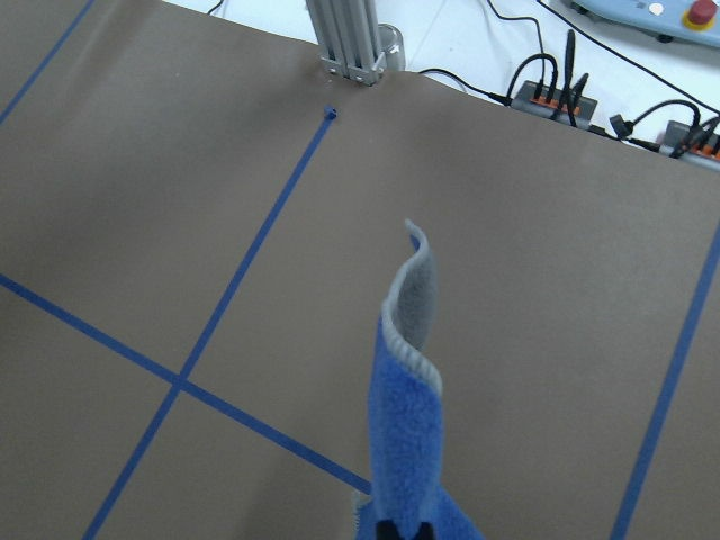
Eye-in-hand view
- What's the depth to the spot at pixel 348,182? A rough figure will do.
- 55 centimeters.
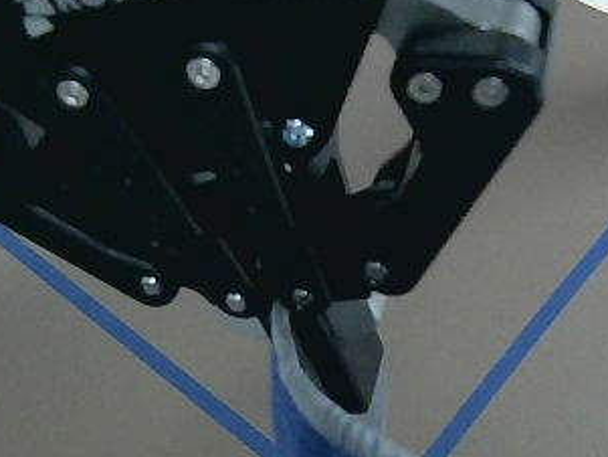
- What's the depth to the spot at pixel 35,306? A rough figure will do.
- 52 centimeters.
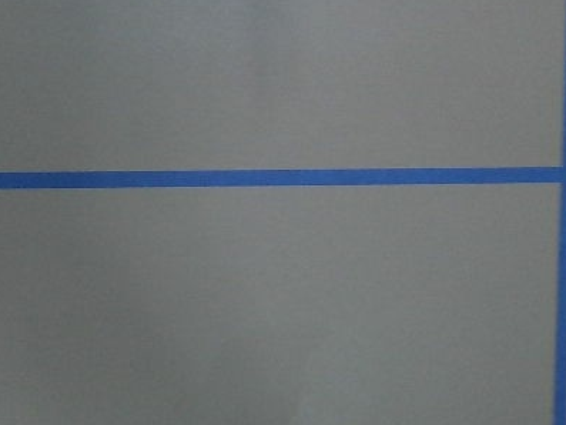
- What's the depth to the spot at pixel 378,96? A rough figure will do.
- 41 centimeters.
